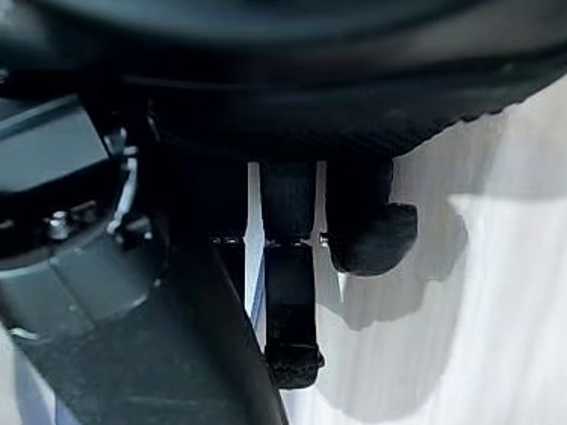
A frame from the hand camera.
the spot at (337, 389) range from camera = 159 millimeters.
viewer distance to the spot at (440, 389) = 130 millimeters.
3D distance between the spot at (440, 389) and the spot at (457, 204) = 52 millimeters.
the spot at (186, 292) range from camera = 63 millimeters.
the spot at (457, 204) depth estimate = 127 millimeters.
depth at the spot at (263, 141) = 79 millimeters.
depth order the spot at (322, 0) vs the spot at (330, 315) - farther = The spot at (330, 315).
